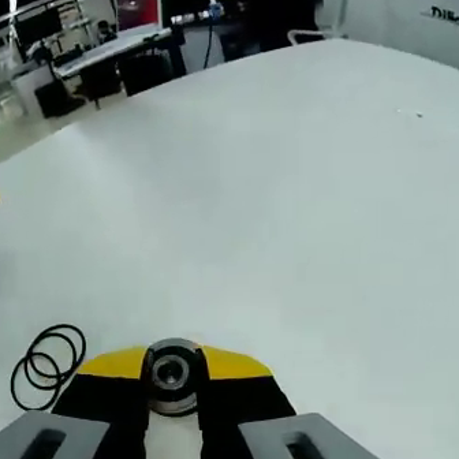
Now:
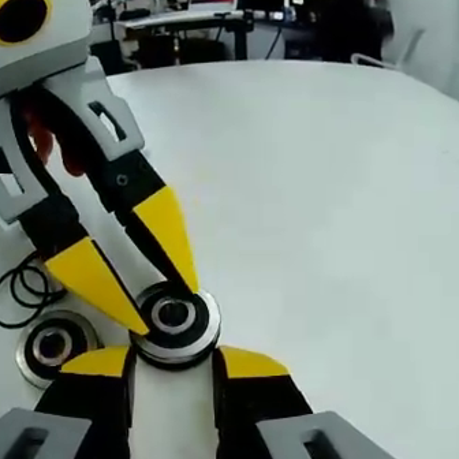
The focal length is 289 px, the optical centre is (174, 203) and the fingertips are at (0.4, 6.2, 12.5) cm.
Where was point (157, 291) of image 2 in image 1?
[154, 352]
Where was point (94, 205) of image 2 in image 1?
[66, 266]
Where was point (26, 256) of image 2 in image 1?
[31, 343]
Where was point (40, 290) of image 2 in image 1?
[52, 373]
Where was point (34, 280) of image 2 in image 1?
[45, 365]
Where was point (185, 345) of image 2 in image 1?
[181, 398]
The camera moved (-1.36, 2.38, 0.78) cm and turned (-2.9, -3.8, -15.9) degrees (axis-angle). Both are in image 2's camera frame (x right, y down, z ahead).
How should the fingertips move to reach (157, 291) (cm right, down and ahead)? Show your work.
Match in image 1: (154, 352)
Lens distortion: too large to triangulate
Estimated depth ≈ 13.1 cm
Right of the camera = (x − centre x) × depth / focal length = (157 − 174) × 13.1 / 289 = -0.8 cm
Down from the camera = (y − centre y) × depth / focal length = (291 − 203) × 13.1 / 289 = 4.0 cm
Offset = (right, down, depth) − fingertips = (-0.8, 4.0, 13.1) − (0.4, 6.2, 12.5) = (-1.2, -2.2, 0.6) cm
If I closed now, would that point be between the fingertips? no
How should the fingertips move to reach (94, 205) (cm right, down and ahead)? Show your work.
Match in image 1: (66, 266)
Lens distortion: too large to triangulate
Estimated depth ≈ 21.3 cm
Right of the camera = (x − centre x) × depth / focal length = (94 − 174) × 21.3 / 289 = -5.9 cm
Down from the camera = (y − centre y) × depth / focal length = (205 − 203) × 21.3 / 289 = 0.1 cm
Offset = (right, down, depth) − fingertips = (-5.9, 0.1, 21.3) − (0.4, 6.2, 12.5) = (-6.3, -6.1, 8.8) cm
If I closed now, would that point be between the fingertips? no
